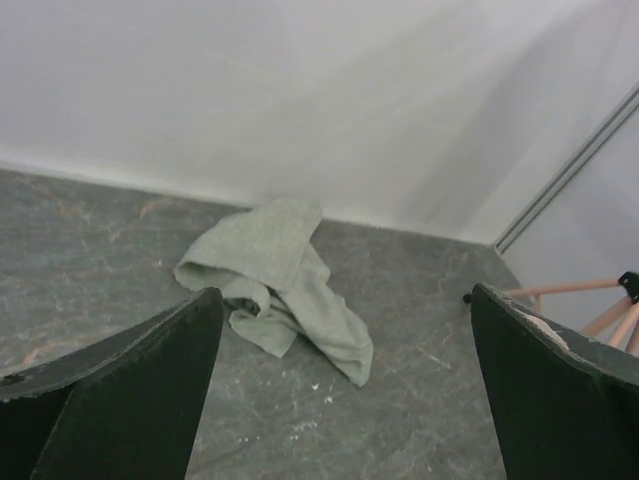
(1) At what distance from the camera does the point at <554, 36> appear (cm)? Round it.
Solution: About 71cm from the camera.
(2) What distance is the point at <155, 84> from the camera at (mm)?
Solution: Depth: 630mm.
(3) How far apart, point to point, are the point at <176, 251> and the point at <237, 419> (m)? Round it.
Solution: Approximately 0.27m.
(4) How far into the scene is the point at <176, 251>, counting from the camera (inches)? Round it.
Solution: The point at <176, 251> sits about 26in away.
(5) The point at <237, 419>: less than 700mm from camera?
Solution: yep
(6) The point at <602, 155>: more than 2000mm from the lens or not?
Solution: nope
